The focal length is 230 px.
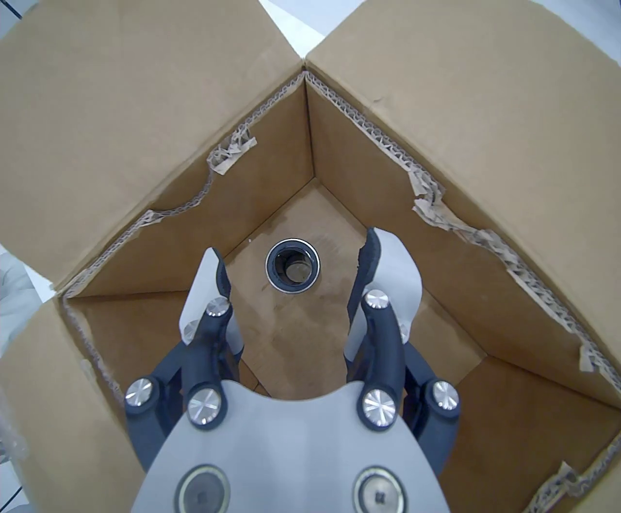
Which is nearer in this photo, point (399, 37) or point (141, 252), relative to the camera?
point (399, 37)

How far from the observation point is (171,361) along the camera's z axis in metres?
0.077

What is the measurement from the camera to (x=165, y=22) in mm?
120

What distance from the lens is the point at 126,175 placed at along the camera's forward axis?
13.6cm

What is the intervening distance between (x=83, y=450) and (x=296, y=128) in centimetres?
25.9

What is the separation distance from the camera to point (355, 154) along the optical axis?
17.0 centimetres

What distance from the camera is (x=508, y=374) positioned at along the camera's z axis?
199mm

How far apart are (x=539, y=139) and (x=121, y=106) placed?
233 mm

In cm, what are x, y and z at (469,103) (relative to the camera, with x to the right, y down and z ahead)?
(9.2, -7.9, 12.0)

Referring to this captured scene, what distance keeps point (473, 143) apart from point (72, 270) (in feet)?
0.834

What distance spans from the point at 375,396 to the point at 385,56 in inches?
6.77

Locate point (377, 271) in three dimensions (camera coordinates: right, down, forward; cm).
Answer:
(2.8, 1.0, 9.0)

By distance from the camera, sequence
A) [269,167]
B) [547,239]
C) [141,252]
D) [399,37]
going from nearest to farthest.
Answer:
[547,239], [399,37], [141,252], [269,167]

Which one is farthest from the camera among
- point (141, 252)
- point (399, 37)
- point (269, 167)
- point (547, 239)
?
point (269, 167)

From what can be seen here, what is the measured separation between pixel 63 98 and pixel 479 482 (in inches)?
14.24

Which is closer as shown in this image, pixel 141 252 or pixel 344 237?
pixel 141 252

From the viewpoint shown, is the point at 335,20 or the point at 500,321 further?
the point at 335,20

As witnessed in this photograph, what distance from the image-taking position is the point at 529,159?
0.370 feet

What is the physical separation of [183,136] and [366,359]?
0.154 meters

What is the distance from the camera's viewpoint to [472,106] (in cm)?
12.0

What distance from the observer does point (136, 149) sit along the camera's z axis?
0.134m

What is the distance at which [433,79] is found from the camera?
125 millimetres

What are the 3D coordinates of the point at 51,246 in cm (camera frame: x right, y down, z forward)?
(-15.8, 0.0, 13.4)
